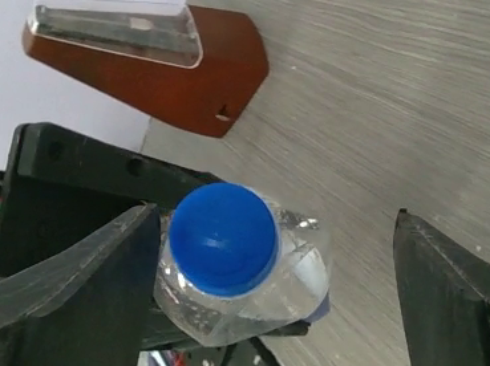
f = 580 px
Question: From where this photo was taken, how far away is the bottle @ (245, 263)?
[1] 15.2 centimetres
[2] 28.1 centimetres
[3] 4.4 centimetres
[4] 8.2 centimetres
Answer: [1] 15.2 centimetres

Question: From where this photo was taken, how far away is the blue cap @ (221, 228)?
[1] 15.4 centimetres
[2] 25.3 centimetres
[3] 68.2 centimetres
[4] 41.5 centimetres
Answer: [1] 15.4 centimetres

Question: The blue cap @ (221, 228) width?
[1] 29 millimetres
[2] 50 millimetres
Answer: [1] 29 millimetres

